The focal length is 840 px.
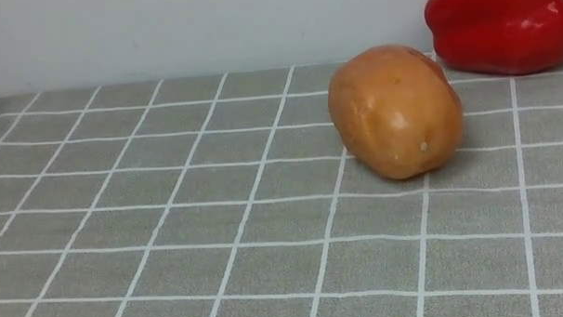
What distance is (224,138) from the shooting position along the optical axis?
1.675ft

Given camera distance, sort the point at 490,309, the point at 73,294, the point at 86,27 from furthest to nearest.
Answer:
the point at 86,27, the point at 73,294, the point at 490,309

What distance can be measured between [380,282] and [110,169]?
203 millimetres

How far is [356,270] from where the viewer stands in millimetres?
384

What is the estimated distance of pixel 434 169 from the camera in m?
0.44

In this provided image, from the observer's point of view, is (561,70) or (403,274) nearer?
(403,274)

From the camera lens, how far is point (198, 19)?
582mm

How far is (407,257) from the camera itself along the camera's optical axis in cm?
38.6

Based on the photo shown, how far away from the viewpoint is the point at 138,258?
1.381ft

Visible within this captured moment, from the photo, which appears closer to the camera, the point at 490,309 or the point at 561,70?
the point at 490,309

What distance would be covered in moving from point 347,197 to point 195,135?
0.419 feet

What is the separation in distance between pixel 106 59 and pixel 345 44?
0.561ft

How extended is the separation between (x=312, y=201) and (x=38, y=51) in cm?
27.6

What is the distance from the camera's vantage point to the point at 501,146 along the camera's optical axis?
45.0cm

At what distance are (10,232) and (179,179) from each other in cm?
9.8

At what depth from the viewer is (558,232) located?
1.251 feet

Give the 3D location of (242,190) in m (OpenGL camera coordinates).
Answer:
(-0.021, -0.017, -0.458)

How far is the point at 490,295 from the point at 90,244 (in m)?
0.21

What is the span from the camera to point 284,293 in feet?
1.24

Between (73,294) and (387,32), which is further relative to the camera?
(387,32)

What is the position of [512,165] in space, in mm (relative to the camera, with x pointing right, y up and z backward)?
(118, -4, -433)

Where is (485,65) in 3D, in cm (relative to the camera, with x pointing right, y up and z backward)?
(12.1, 5.5, -50.8)

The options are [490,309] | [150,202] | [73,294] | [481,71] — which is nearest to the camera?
[490,309]
